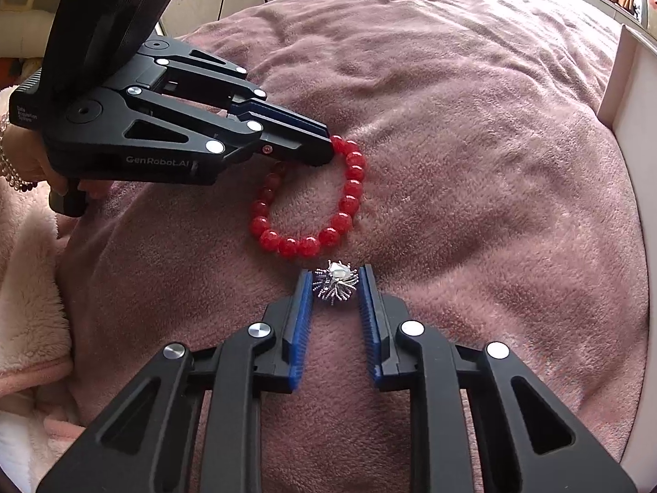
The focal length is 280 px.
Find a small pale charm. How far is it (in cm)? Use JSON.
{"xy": [335, 283], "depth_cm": 11.1}
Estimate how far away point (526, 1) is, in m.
0.292
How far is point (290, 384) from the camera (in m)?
0.061
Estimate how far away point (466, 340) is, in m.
0.089
